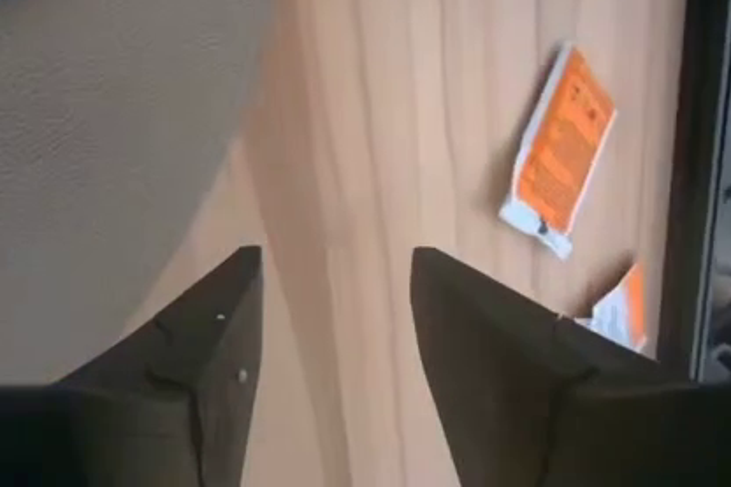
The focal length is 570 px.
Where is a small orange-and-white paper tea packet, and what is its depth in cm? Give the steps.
Location: (573, 111)
Endpoints: (532, 235), (588, 68)
Span in pixels = √((588 − 532)² + (235 − 68)²) = 176 px
Actual span ≈ 7.8 cm
Depth = focal length × actual span ÷ span in pixels = 570 × 7.8 ÷ 176 = 25.3 cm
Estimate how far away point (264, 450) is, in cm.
19.4
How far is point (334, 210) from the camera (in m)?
0.191
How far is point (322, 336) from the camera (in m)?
0.199
